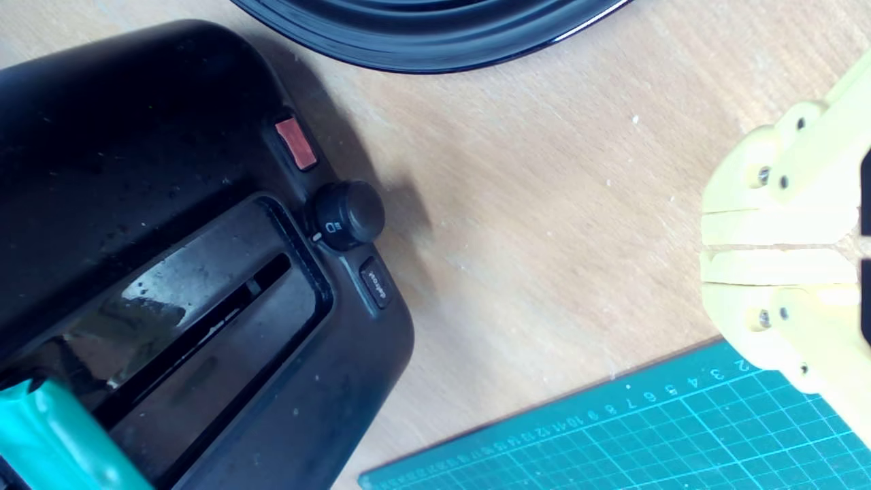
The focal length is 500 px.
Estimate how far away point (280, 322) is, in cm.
23.7
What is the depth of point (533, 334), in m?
0.332
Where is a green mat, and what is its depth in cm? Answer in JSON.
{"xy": [612, 435], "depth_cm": 34.3}
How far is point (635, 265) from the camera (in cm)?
27.7
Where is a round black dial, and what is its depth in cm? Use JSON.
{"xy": [348, 214], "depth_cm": 25.6}
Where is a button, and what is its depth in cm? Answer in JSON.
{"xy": [374, 281], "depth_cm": 29.0}
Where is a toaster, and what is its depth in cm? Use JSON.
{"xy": [137, 135], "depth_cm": 19.8}
